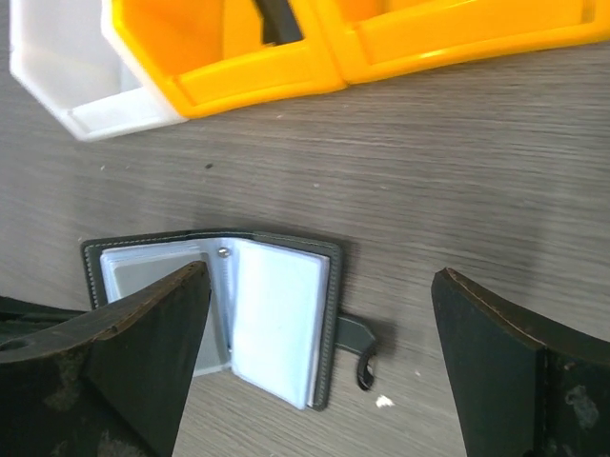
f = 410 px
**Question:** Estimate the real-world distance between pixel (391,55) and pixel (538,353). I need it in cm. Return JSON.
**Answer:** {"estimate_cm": 15.4}

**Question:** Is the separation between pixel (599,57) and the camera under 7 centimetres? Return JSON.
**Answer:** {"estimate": false}

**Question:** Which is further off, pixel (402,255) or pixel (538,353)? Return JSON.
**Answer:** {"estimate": "pixel (402,255)"}

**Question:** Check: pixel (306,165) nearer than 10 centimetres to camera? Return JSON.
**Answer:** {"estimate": false}

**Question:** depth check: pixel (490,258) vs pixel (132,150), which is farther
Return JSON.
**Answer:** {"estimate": "pixel (132,150)"}

